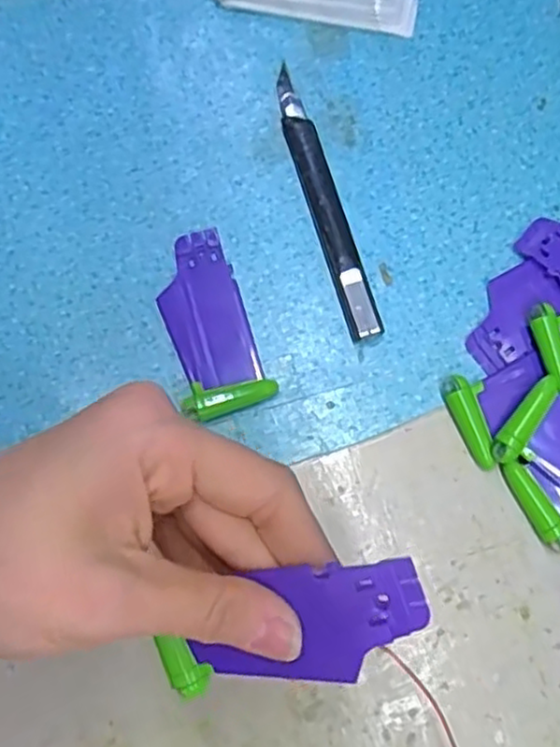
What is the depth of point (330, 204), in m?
0.340
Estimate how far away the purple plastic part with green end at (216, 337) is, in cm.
33.2
